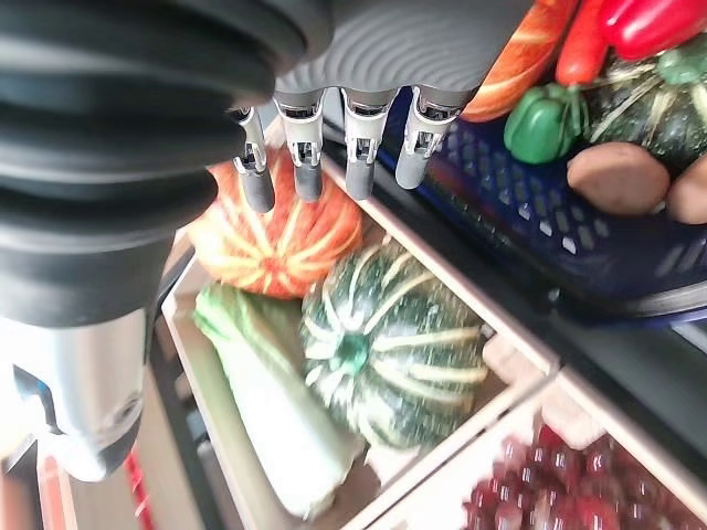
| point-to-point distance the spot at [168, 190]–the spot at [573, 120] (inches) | 19.0 |
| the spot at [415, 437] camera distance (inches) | 12.7 |
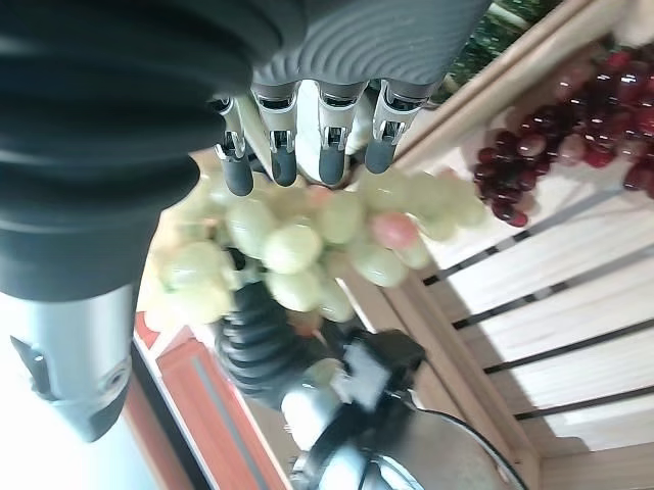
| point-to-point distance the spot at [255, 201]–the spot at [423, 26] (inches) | 4.2 |
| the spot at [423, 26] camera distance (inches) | 2.9 |
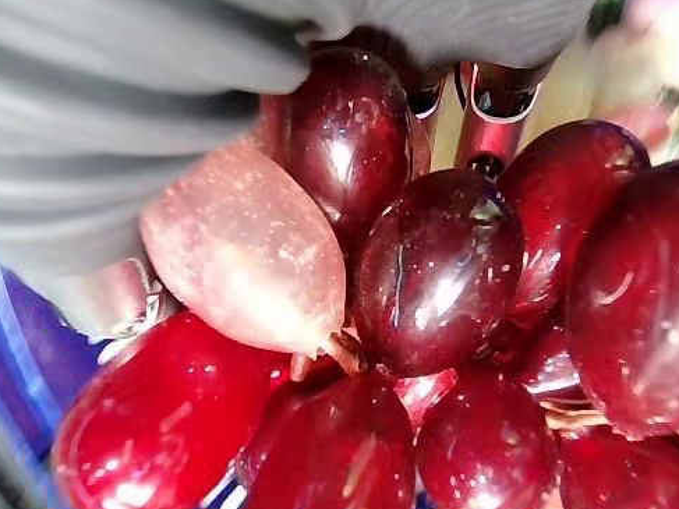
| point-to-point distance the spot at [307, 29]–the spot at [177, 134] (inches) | 0.9 |
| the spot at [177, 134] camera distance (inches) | 2.3 |
